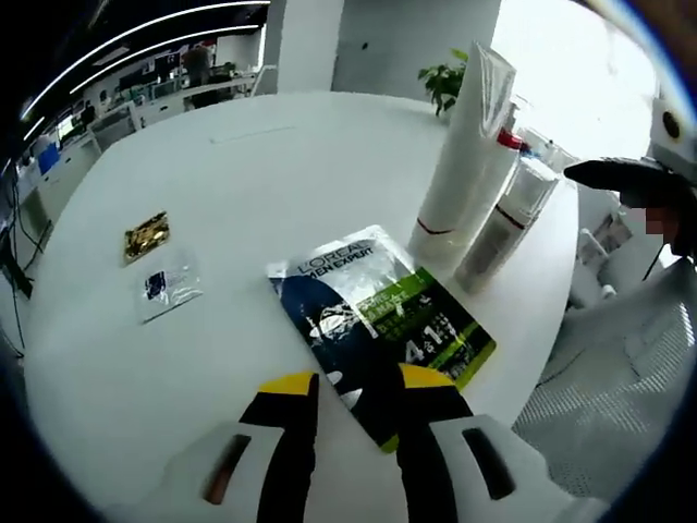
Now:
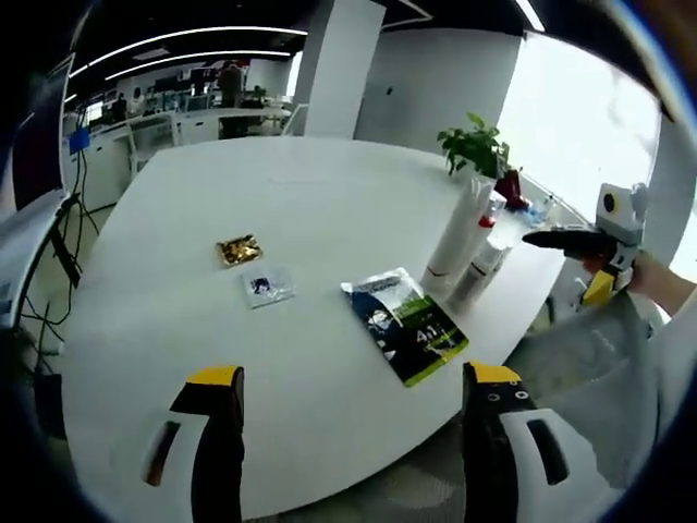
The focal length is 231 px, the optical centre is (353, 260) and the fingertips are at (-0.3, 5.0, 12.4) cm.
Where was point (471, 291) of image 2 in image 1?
[497, 256]
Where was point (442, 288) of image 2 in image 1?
[445, 253]
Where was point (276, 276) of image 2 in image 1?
[178, 266]
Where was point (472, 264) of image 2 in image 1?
[497, 208]
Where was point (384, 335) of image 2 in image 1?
[341, 357]
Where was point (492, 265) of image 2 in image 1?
[534, 209]
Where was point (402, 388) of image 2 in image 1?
[376, 456]
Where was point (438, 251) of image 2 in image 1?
[433, 193]
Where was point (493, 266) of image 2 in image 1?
[535, 211]
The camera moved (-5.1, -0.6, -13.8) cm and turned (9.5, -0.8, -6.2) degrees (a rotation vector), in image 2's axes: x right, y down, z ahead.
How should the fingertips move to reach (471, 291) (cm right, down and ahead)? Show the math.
Match in image 1: (497, 256)
Lens distortion: large, but it mostly cancels out here
With the camera's turn undone = (497, 256) rotated by (-9.5, 0.8, 6.2) degrees = (501, 311)
Disparity in x = 501 − 471 = 30 px
Pixels from centre = 501 − 353 = 148 px
Depth = (focal length × move right − pixels from centre × move ahead) / disparity = (231 × (-5.1) − 148 × (-13.8)) / 30 = (-1178.1 − (-2042.4)) / 30 = 864.3 / 30 = 28.8 cm
Right of the camera ≈ 16.3 cm
Down from the camera ≈ 4.2 cm
From the fingertips = (right, down, depth) − fingertips = (16.3, 4.2, 28.8) − (-0.3, 5.0, 12.4) = (16.6, -0.8, 16.4) cm
Between the fingers? no
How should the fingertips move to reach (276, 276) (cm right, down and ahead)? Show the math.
Match in image 1: (178, 266)
Lens distortion: too large to triangulate
Depth ≈ 30.0 cm
Right of the camera ≈ -10.4 cm
Down from the camera ≈ 2.1 cm
From the fingertips = (right, down, depth) − fingertips = (-10.4, 2.1, 30.0) − (-0.3, 5.0, 12.4) = (-10.1, -2.9, 17.6) cm
Between the fingers? no
